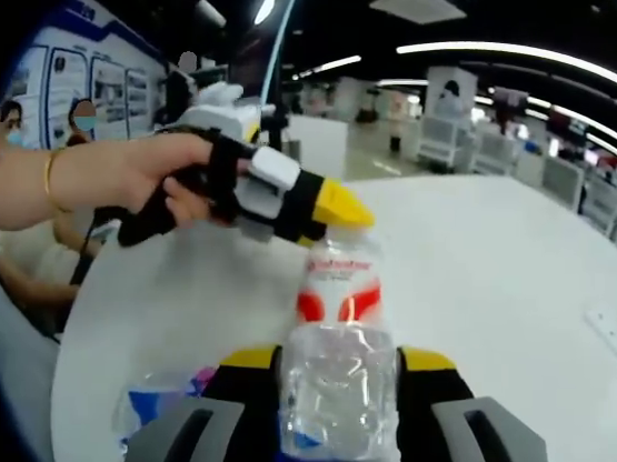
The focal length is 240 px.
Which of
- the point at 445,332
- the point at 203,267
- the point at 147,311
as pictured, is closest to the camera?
the point at 445,332

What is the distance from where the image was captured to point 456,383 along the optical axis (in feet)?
0.197

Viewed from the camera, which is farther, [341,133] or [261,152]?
[341,133]

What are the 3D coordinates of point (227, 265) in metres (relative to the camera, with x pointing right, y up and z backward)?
(-0.085, -0.035, -0.235)

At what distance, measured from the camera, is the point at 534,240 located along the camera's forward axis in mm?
262

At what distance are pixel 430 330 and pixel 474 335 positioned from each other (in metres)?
0.041

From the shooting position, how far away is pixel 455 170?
2372 mm

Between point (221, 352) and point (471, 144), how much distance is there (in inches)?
115.33

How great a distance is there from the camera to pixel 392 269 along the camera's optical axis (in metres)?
0.224

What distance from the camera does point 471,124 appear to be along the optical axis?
6.728ft

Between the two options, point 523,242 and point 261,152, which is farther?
point 523,242

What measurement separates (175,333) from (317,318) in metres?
0.132

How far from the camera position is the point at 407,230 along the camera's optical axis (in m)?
0.289

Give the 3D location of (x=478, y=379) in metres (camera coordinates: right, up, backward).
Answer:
(0.118, -0.106, -0.109)

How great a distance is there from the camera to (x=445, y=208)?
0.353 metres

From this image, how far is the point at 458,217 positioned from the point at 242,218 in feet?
1.090

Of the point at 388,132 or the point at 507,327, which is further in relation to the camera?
the point at 388,132

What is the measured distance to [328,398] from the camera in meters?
0.073

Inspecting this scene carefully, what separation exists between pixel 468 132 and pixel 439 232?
2.722 m

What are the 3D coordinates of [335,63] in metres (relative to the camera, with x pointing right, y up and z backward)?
(0.493, 3.900, -4.439)

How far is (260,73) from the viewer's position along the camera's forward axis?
13.74 inches

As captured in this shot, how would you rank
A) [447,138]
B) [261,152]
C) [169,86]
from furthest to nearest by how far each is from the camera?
[447,138] > [169,86] > [261,152]

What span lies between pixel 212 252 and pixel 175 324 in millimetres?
104
